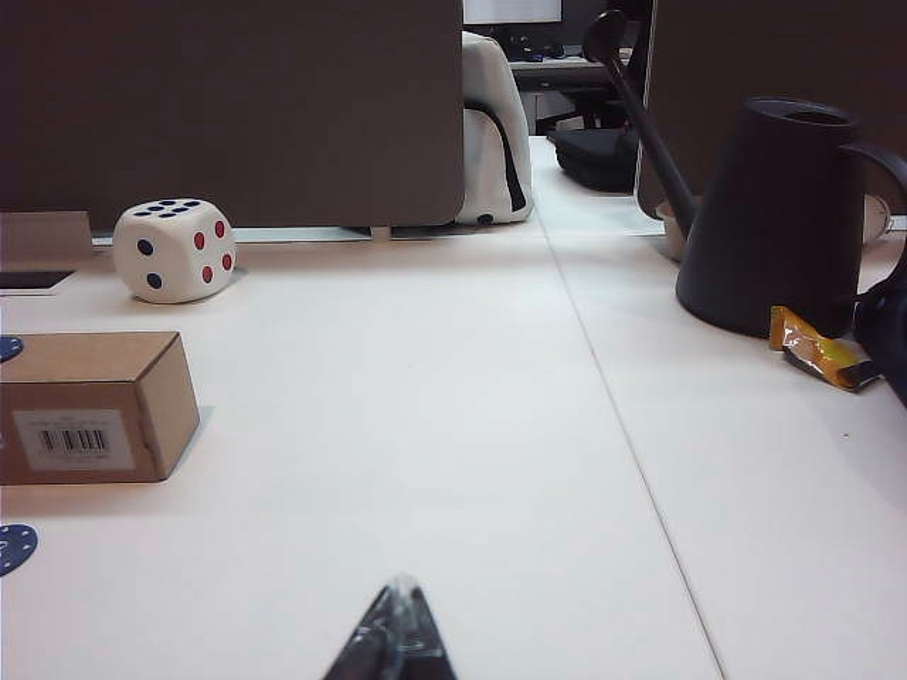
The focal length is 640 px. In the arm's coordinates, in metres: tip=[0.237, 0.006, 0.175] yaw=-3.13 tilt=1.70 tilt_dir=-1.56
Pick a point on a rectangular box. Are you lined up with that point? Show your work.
Rectangular box: pixel (99, 407)
Where the gripper would land if lowered vertically: below the image
Gap right in the image: about -0.197 m
Gap up in the image: about 0.232 m
Image right, in the arm's axes = (cos(yaw), sin(yaw)) = (cos(-3.13), sin(-3.13)) = (-1.000, -0.012)
Image up, in the arm's axes = (-sin(yaw), cos(yaw)) = (0.012, -1.000)
Move = gap right * image right + gap up * image up = -0.197 * (-1.000, -0.012) + 0.232 * (0.012, -1.000) = (0.200, -0.230) m
Target = tip + move = (0.237, 0.006) + (0.200, -0.230) = (0.437, -0.224) m
Distance to move = sqrt(0.200^2 + (-0.230)^2) = 0.305 m
Lined up (within 0.02 m)? 0.305 >= 0.02, so no
